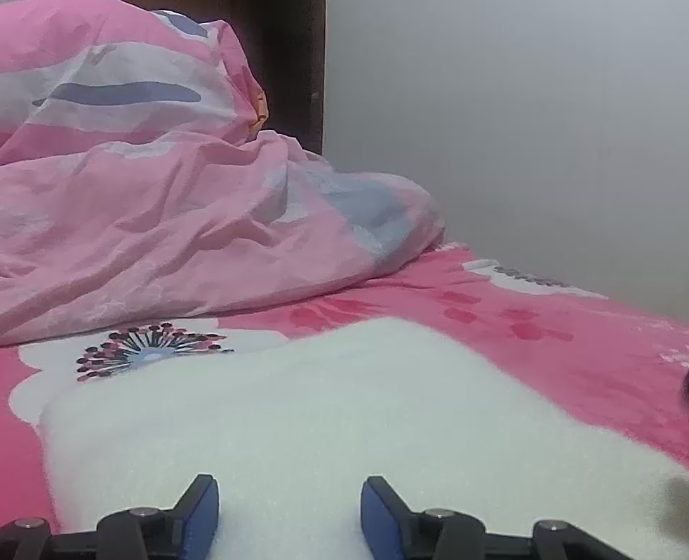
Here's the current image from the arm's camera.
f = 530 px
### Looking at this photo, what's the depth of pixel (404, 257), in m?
Approx. 0.776 m.

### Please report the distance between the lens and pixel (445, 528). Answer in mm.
Approx. 92 mm.

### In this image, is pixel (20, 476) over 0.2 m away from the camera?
Yes.

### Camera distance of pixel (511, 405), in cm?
Approx. 21.4 cm.

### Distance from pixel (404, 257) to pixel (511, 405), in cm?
Approx. 56.9 cm.

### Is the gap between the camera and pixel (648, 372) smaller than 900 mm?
Yes.

